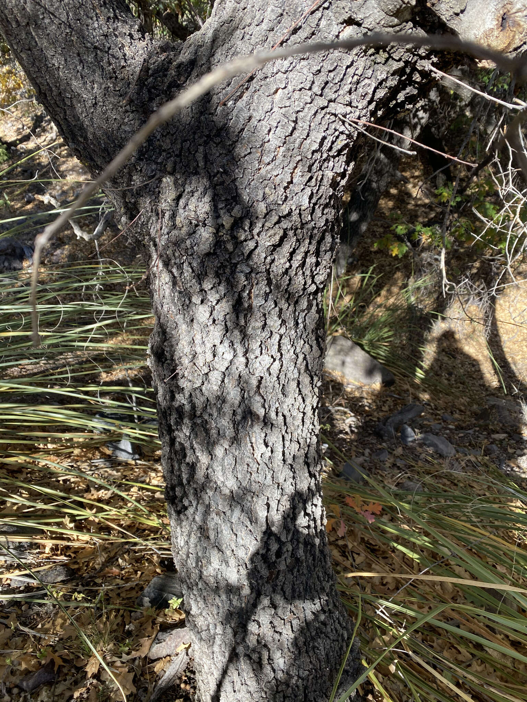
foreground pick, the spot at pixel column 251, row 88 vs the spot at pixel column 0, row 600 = spot at pixel column 251, row 88
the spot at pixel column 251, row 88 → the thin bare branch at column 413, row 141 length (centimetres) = 28.8
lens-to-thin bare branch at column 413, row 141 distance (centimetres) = 89.9
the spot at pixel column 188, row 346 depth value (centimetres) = 99.4
